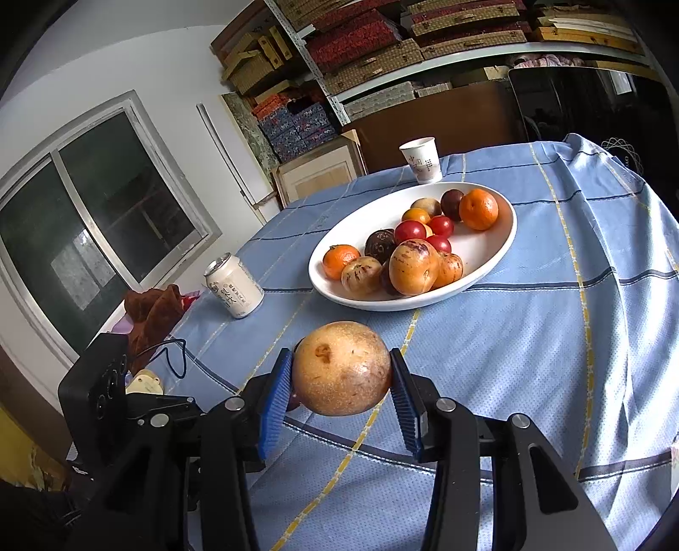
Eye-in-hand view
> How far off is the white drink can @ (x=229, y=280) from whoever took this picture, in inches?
Approx. 13.8 in
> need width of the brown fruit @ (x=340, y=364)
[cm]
Approx. 4.3 cm
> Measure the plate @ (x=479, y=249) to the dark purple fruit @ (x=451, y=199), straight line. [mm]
Approx. 82 mm
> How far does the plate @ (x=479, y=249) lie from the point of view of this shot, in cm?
Approx. 25.2 cm
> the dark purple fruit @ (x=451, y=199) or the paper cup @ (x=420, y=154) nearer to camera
The dark purple fruit
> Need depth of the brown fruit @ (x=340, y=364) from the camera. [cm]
Approx. 10.2 cm
